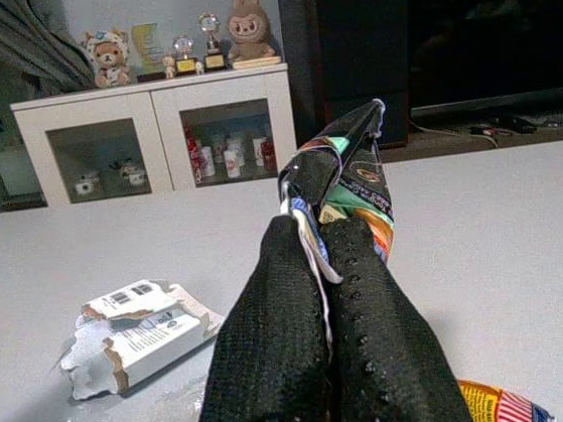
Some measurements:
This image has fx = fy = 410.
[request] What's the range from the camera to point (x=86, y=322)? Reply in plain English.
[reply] Point (x=86, y=322) sits about 36.4 centimeters away.
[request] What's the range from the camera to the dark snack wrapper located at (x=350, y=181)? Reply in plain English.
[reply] The dark snack wrapper located at (x=350, y=181) sits about 14.2 centimeters away.
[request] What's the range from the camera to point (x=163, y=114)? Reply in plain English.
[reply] Point (x=163, y=114) sits about 107.2 centimeters away.
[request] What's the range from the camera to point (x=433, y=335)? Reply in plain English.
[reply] Point (x=433, y=335) sits about 6.5 centimeters away.
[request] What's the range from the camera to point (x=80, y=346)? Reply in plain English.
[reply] Point (x=80, y=346) sits about 34.1 centimeters away.
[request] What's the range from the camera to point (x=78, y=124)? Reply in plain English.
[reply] Point (x=78, y=124) sits about 107.3 centimeters away.
